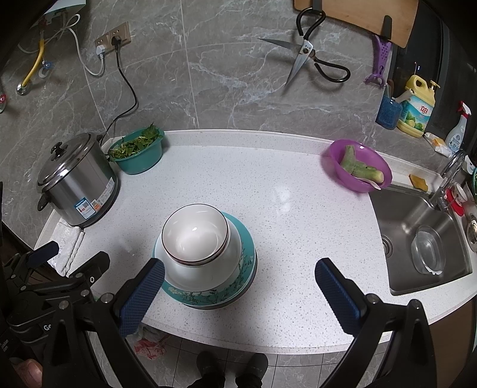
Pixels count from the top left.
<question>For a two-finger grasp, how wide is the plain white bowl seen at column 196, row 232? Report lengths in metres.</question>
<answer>0.117</answer>
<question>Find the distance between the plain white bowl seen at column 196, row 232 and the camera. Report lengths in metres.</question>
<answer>0.332</answer>
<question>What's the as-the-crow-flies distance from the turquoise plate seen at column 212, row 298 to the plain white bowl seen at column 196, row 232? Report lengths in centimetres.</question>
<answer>12.4</answer>
